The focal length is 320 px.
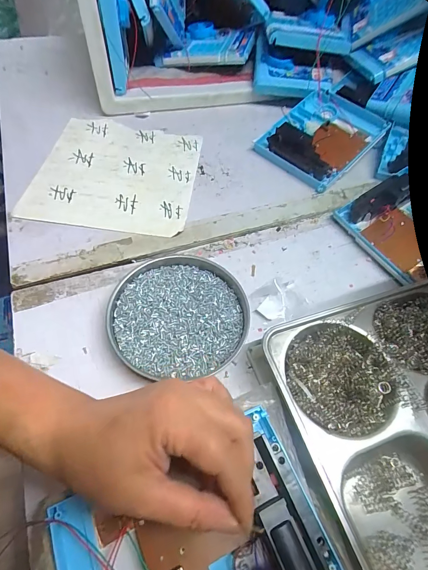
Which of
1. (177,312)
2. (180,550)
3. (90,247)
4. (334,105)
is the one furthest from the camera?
(334,105)

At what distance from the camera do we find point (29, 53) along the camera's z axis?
1.962 feet

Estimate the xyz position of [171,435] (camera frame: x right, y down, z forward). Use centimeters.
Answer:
(-2.3, 8.2, 17.3)

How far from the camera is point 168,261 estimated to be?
35.3cm

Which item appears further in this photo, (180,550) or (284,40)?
(284,40)

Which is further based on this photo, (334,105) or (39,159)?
(334,105)

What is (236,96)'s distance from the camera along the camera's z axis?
556 millimetres

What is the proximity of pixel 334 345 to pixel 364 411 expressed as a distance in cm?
6.0

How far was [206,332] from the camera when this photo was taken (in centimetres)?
32.4

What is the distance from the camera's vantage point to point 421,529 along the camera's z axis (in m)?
0.25

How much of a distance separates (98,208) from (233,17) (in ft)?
1.58

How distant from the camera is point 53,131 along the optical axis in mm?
488

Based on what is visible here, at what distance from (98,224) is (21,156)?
0.17m

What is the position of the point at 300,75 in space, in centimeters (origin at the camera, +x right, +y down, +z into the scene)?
(14.7, -35.5, 53.7)

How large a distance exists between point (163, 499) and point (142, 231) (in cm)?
28.8

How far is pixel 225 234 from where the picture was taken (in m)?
0.40

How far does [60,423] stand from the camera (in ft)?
0.62

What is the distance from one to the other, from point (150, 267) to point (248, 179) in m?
0.21

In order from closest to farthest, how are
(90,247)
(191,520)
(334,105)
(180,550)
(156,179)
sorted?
(191,520) < (180,550) < (90,247) < (156,179) < (334,105)

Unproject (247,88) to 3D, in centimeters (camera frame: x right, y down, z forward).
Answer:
(5.8, -34.6, 55.7)

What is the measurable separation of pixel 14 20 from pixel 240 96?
1537 mm

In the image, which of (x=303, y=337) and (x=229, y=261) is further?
(x=229, y=261)

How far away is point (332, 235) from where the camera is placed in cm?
41.4
